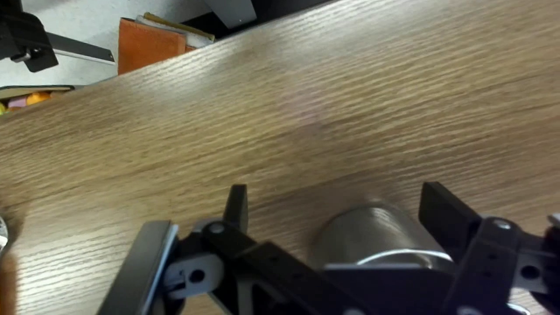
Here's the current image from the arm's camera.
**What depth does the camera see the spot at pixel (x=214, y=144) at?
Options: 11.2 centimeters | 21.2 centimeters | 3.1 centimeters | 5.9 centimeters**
21.2 centimeters

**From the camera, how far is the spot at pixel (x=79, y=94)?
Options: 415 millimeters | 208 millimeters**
208 millimeters

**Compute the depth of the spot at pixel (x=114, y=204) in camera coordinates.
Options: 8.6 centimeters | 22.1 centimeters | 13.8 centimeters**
22.1 centimeters

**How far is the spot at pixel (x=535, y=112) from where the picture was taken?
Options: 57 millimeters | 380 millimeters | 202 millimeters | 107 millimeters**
202 millimeters

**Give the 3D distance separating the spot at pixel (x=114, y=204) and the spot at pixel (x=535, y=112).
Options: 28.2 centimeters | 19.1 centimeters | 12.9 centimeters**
28.2 centimeters

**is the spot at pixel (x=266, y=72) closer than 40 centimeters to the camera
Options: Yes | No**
Yes

